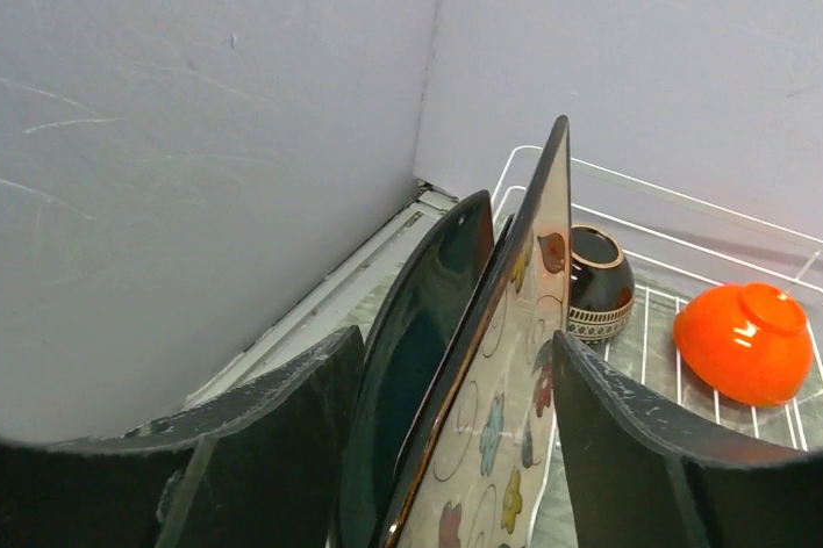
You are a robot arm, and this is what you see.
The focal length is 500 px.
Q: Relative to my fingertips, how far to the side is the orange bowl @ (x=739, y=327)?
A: right: 20.9 cm
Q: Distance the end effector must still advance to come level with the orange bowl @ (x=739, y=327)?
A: 13.8 cm
